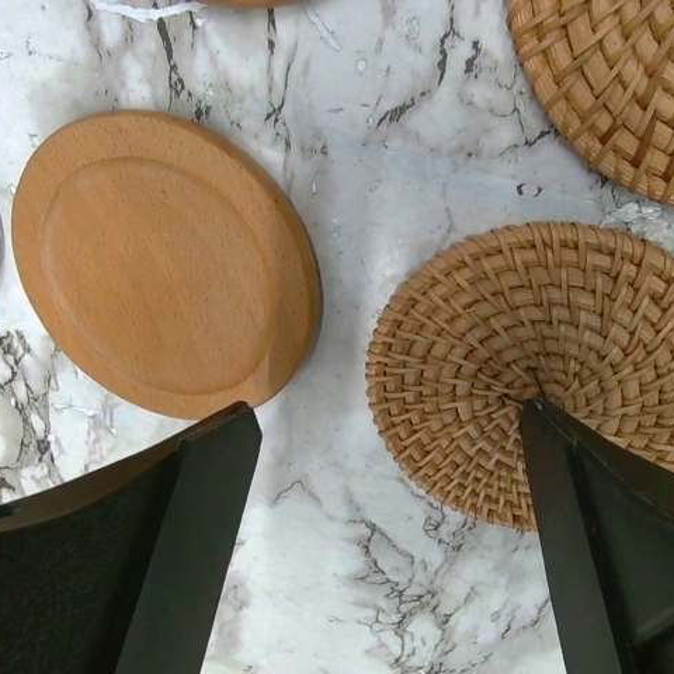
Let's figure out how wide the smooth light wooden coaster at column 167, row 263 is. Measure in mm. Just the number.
88
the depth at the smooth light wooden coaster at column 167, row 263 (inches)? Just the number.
6
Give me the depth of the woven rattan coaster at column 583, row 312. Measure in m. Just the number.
0.14
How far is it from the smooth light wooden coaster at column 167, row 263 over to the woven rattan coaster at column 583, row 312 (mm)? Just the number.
112
